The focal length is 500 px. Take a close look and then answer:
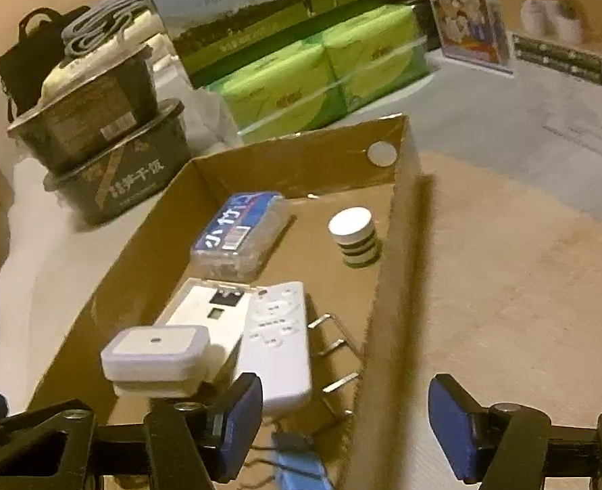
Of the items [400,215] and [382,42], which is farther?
[382,42]

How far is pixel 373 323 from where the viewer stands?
23.8 centimetres

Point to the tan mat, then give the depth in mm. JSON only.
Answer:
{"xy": [584, 337], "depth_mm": 251}

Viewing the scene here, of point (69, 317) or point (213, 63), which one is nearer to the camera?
point (69, 317)

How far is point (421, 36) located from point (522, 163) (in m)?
0.266

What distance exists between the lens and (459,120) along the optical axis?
49.2cm

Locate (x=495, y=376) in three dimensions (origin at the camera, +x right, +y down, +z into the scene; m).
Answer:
(0.106, 0.072, 0.257)

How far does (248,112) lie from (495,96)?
27.0 centimetres

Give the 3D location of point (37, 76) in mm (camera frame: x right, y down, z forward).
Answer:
(-806, -509, 1325)

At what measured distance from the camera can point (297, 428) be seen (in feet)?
0.899

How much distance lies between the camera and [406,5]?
57.1 centimetres

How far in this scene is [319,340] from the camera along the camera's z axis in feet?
1.067

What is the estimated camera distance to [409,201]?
35.3 centimetres

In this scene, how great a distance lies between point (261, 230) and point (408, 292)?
14.3cm

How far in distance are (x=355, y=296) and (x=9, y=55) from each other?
1.487m

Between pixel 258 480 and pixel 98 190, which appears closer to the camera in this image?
pixel 258 480

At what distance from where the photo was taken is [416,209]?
38.2cm

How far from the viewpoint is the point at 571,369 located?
0.240 meters
